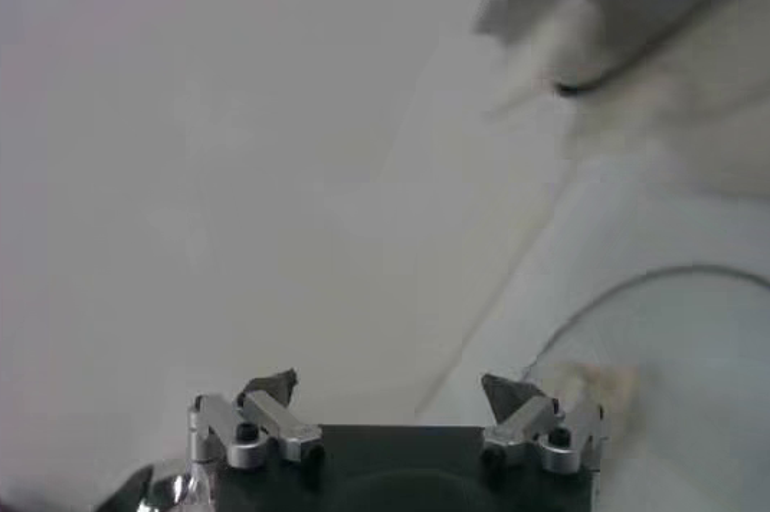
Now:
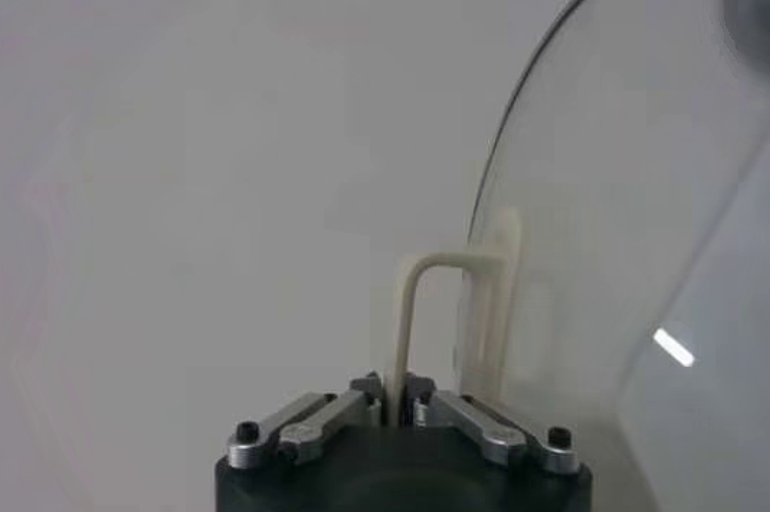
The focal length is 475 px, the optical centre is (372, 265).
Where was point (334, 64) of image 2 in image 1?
[228, 38]
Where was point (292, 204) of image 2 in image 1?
[150, 148]
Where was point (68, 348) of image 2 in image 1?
out of view
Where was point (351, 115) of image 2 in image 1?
[230, 85]
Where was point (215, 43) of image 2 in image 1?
out of view
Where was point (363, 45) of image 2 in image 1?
[257, 33]
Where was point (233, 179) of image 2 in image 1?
[100, 106]
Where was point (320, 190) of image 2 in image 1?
[181, 143]
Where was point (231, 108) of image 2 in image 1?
[121, 42]
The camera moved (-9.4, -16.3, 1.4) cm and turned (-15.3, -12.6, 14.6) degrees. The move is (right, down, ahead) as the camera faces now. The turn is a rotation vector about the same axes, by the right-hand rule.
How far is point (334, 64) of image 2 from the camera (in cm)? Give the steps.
Match in image 1: (228, 38)
Lens distortion: small
Without the rotation = (228, 38) rotated by (15.3, 12.6, -14.6) degrees = (247, -85)
Parallax in y = -85 - 64 = -149 px
Pixels from centre = -85 - 265 = -350 px
Depth = (focal length * move down - pixels from centre * move ahead) / parallax = (475 * (-16.3) - (-350) * 1.4) / (-149) = (-7742.5 - (-490)) / (-149) = -7252.5 / (-149) = 48.7 cm
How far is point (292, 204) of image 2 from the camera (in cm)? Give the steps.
Match in image 1: (150, 148)
Lens distortion: small
Without the rotation = (150, 148) rotated by (15.3, 12.6, -14.6) degrees = (215, 68)
Parallax in y = 68 - 204 = -136 px
Pixels from centre = 68 - 265 = -197 px
Depth = (focal length * move down - pixels from centre * move ahead) / parallax = (475 * (-16.3) - (-197) * 1.4) / (-136) = (-7742.5 - (-275.8)) / (-136) = -7466.7 / (-136) = 54.9 cm
